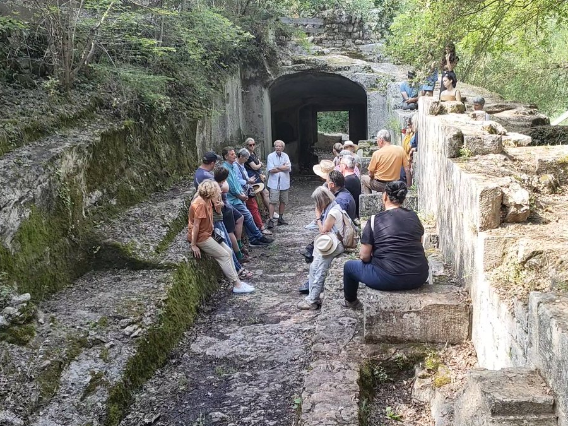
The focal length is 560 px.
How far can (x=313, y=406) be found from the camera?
3648 mm

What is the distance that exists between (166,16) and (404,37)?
5405mm

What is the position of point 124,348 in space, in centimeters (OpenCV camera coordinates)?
(-142, 121, 508)

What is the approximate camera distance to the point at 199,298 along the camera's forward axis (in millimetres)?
7007

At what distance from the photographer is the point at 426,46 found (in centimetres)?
1165

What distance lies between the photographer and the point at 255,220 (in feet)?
33.5

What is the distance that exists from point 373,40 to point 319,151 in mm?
8759

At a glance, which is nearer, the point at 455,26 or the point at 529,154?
the point at 529,154

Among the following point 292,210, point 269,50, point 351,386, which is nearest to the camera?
point 351,386

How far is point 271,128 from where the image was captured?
61.3 feet

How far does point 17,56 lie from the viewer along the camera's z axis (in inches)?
302

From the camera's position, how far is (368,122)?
16841mm

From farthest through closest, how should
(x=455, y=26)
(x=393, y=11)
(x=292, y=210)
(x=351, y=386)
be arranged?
1. (x=393, y=11)
2. (x=292, y=210)
3. (x=455, y=26)
4. (x=351, y=386)

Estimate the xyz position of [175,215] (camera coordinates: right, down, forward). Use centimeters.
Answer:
(-153, 4, 806)

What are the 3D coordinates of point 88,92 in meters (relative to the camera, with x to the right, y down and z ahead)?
(-2.86, -1.77, 8.36)

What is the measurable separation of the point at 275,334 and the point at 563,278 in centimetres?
358

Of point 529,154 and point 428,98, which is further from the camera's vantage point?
point 428,98

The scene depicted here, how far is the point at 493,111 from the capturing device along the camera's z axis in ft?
38.8

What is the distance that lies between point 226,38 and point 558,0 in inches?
260

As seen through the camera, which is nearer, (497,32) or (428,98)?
(428,98)

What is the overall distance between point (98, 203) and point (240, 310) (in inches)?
90.0

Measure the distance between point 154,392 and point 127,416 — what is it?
417 millimetres

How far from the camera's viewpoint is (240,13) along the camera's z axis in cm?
1551
